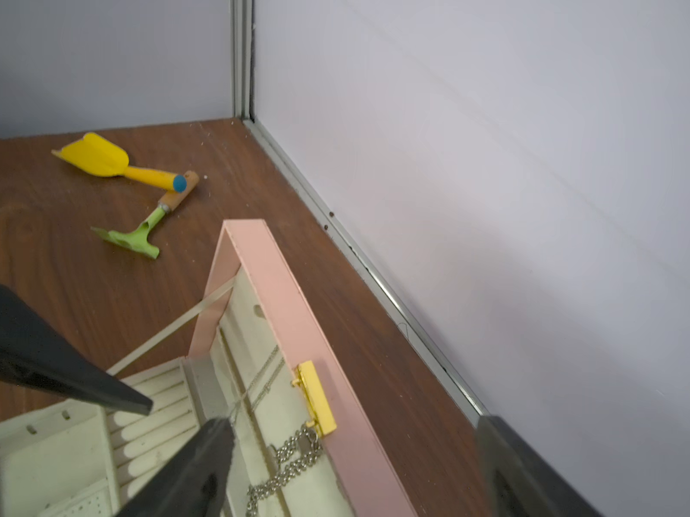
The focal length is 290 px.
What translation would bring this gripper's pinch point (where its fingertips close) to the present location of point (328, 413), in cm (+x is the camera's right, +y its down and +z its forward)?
(-0.7, 2.0, 4.8)

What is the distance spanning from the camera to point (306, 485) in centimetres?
18.3

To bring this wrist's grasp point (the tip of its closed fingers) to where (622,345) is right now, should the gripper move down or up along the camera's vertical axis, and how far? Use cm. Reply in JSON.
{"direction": "down", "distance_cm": 2.4}

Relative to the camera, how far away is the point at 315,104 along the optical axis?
1.570 ft

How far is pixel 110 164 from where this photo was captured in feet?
1.54

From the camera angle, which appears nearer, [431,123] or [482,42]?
[482,42]

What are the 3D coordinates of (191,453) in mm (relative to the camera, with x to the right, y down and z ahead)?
(-41, 49, 76)

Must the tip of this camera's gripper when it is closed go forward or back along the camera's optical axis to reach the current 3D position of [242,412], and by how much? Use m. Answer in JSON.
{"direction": "forward", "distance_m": 0.151}

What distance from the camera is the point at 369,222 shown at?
1.540 ft

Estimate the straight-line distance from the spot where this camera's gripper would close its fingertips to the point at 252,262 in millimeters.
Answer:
120

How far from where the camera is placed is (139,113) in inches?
21.25

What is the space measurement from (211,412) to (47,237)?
1.136 feet

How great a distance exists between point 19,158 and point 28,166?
2.2 centimetres

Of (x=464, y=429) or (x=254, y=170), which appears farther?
(x=254, y=170)

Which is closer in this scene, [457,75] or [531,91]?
[531,91]

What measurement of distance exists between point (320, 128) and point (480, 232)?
1.008 feet

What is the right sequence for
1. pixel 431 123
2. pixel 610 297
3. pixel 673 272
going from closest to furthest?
pixel 673 272 < pixel 610 297 < pixel 431 123

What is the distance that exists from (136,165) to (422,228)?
50.2 centimetres

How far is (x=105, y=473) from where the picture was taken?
0.749 feet

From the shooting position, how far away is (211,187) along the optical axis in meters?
0.53

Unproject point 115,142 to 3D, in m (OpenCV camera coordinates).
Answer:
(-0.418, -0.196, 0.520)

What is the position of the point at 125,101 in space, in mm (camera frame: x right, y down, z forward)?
(-395, -263, 513)

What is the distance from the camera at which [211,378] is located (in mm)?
278

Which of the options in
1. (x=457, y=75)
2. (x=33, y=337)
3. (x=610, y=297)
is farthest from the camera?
(x=457, y=75)

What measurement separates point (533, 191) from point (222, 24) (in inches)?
22.75

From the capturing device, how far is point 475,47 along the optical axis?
0.28 m

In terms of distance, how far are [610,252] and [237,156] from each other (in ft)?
1.99
